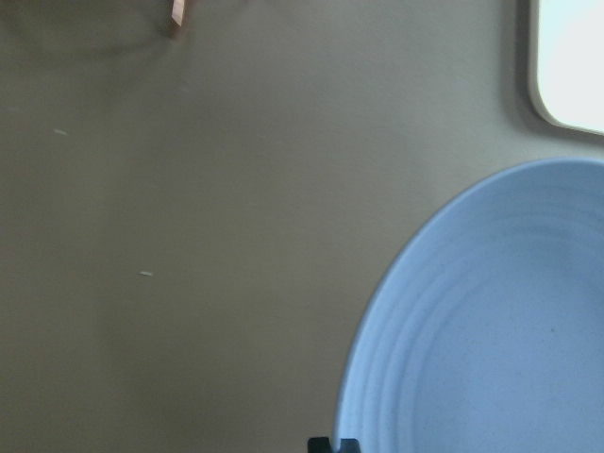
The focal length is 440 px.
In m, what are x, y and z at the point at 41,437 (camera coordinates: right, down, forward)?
(-0.121, 0.097, 0.202)

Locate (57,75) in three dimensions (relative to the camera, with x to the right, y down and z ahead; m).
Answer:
(-0.116, -0.073, 0.207)

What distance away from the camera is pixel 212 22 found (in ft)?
0.78

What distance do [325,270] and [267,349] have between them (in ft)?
0.19

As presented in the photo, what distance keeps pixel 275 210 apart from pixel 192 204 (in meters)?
0.05

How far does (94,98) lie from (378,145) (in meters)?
0.17

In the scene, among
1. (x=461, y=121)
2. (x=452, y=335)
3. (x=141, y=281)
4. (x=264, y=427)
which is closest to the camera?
(x=452, y=335)

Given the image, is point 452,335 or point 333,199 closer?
point 452,335

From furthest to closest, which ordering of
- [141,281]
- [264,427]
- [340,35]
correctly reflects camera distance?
[340,35] → [264,427] → [141,281]

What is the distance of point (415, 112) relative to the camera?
29.6 centimetres

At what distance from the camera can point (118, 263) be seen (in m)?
0.22

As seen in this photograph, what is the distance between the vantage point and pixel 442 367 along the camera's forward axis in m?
0.19

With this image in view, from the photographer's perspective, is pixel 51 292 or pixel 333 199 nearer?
pixel 51 292

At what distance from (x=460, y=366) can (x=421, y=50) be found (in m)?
0.21

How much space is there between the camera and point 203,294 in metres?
0.23

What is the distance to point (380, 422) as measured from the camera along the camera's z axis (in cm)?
18.2

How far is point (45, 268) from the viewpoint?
20.4 centimetres

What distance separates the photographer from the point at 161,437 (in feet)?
0.73

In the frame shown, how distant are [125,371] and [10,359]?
0.05 metres

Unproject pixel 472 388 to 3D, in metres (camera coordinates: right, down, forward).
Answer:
(0.075, 0.071, 0.195)

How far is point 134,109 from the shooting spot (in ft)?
0.73

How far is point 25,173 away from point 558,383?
26.4 centimetres

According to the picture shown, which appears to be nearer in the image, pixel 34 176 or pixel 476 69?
pixel 34 176
